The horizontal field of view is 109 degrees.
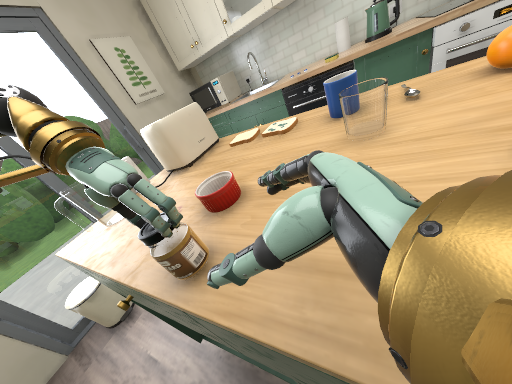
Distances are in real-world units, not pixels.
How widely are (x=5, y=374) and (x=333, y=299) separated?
2133 millimetres

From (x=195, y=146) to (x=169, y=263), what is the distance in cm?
57.3

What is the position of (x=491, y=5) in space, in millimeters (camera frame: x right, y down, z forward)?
(1310, -1037, 1006)

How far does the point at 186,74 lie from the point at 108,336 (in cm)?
289.6

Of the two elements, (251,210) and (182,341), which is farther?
(182,341)

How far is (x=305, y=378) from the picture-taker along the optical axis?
8.74 inches

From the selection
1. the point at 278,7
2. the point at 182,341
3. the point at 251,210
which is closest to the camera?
the point at 251,210

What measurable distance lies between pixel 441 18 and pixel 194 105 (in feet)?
5.193

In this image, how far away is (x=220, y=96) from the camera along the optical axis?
2.144 m

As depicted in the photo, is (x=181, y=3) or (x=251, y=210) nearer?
(x=251, y=210)

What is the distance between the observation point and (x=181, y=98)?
7.737ft

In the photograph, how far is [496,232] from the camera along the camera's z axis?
0.094ft

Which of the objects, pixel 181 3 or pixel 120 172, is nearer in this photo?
pixel 120 172

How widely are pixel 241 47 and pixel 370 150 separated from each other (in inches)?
95.74

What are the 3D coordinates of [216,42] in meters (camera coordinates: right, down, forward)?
(-0.411, -1.554, 1.880)

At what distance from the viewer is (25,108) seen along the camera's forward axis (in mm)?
187

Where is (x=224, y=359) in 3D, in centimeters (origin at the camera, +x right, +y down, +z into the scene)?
(-16.5, 87.5, 94.5)

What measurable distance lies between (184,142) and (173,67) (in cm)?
226.2

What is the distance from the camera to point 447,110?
0.332m

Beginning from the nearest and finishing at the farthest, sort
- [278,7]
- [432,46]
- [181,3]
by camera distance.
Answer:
[432,46], [278,7], [181,3]

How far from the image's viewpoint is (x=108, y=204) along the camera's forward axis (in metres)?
0.213

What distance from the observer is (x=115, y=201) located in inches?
8.58

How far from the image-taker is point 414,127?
331 mm
